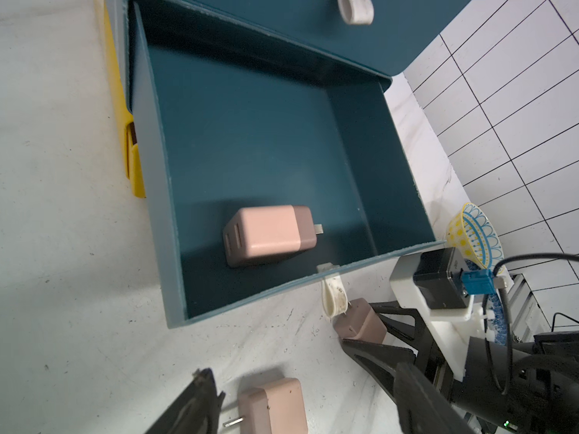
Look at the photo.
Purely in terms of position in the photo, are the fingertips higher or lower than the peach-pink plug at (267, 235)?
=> In the photo, the fingertips appear lower than the peach-pink plug at (267, 235).
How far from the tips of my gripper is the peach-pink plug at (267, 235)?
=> Around 0.061 meters, I'd say.
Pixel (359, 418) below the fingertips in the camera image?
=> Yes.
